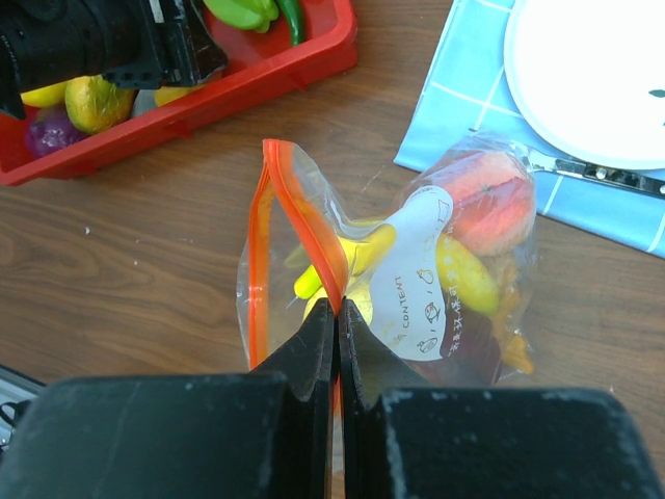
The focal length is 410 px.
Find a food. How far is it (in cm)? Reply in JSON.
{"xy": [52, 132], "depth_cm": 45.4}
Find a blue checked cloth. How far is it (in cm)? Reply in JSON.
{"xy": [464, 96], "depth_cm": 36.6}
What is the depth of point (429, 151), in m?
0.375
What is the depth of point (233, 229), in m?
0.449
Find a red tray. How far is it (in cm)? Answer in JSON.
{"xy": [266, 68], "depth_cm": 34.6}
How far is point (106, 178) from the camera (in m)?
0.505
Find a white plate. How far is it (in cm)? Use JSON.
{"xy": [585, 59], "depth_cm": 33.2}
